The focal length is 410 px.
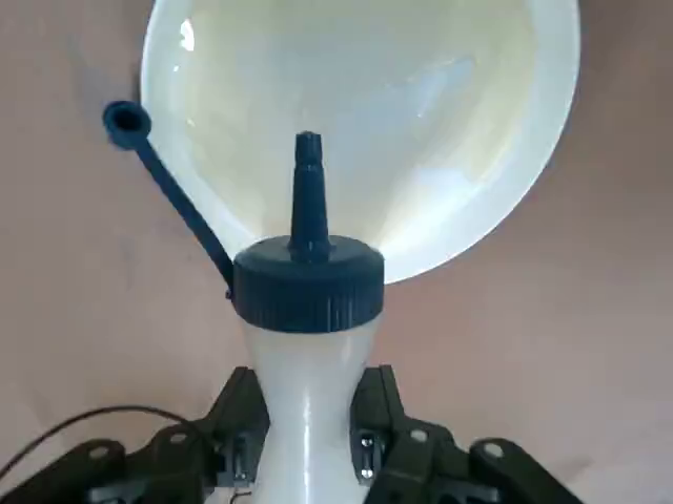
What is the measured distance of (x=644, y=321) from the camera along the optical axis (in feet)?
1.15

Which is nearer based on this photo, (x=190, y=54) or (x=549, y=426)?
(x=190, y=54)

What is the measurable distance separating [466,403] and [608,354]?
140 millimetres

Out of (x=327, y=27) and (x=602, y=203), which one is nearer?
(x=327, y=27)

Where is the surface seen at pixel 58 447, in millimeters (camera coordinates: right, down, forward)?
(-232, 158, 332)

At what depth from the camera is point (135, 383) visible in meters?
0.29

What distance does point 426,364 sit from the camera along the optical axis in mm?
338

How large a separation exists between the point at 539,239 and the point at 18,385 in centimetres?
36.3

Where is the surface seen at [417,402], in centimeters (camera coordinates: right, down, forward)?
(7.3, 13.7, 37.8)

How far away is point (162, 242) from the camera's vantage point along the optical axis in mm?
219

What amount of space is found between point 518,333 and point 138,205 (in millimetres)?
292

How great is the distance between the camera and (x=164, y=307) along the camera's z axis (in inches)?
9.82

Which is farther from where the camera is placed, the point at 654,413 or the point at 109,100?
the point at 654,413

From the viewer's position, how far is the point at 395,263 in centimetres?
23.5

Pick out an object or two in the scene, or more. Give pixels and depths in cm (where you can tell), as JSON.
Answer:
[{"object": "blue nozzle", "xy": [305, 190]}, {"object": "plate", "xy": [462, 116], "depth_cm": 19.4}]

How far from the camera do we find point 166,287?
0.24 meters

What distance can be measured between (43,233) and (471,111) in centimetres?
22.0

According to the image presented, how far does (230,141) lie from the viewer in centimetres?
18.3
